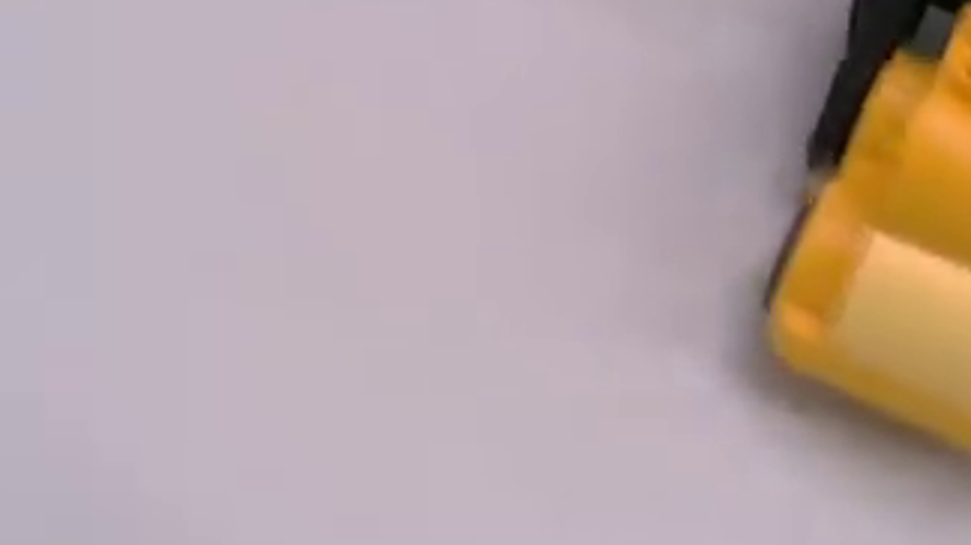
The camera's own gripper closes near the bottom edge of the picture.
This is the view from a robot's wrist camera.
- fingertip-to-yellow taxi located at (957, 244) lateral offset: 8.4 centimetres to the right.
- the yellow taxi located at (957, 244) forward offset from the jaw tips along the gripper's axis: 11.3 centimetres.
